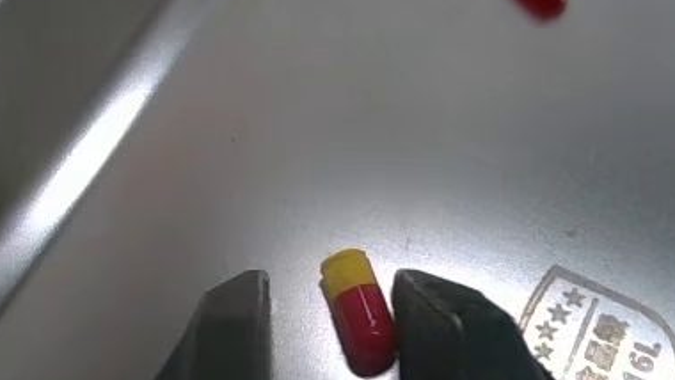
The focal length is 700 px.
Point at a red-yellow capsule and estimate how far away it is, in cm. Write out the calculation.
Pixel: (359, 313)
Edges: (339, 251), (380, 374)
Apparent span = √((380 - 339)² + (374 - 251)²) = 130 px
Physical span ≈ 1.9 cm
Depth = focal length · physical span / apparent span = 700 · 1.9 / 130 = 10.2 cm
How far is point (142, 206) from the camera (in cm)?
11.0
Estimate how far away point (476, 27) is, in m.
0.127
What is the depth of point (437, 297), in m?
0.088
